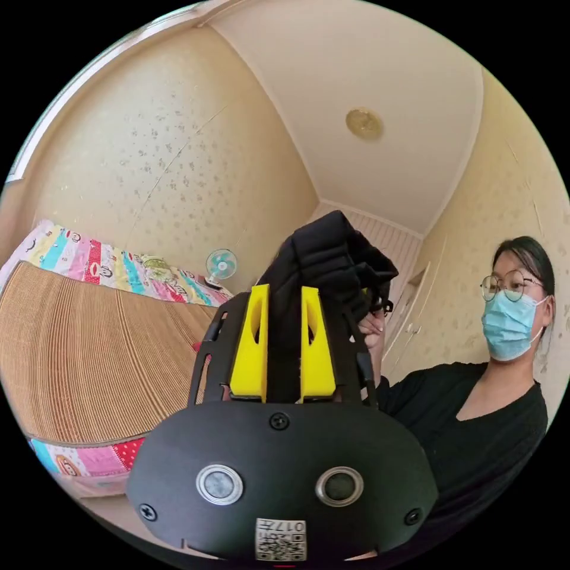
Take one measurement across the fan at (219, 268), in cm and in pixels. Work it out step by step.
Real size ≈ 40.9 cm
Edges: (206, 267), (236, 270)
Apparent size = √((236 − 206)² + (270 − 267)²) = 30 px
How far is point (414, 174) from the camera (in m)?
1.753
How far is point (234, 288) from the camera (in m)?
2.905
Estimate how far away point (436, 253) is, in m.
1.774
